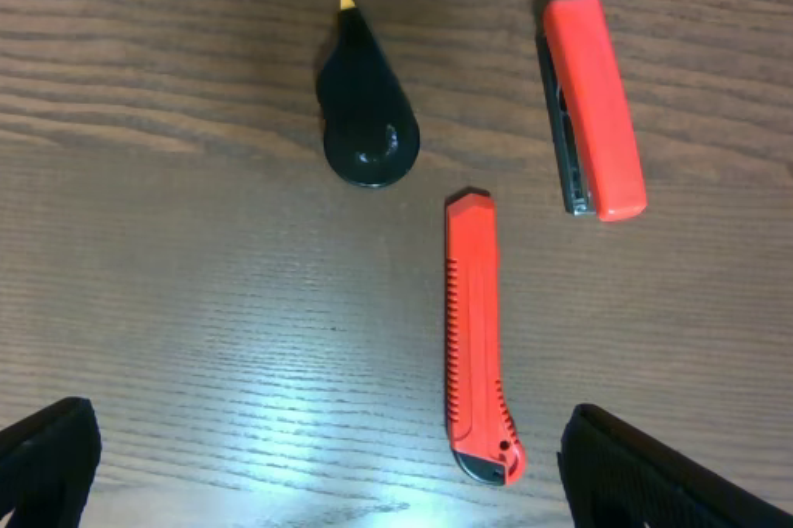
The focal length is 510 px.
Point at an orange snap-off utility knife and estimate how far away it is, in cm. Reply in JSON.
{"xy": [487, 445], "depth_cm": 25.3}
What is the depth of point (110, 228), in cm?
26.6
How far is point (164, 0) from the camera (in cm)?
25.7
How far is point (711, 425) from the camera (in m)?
0.27
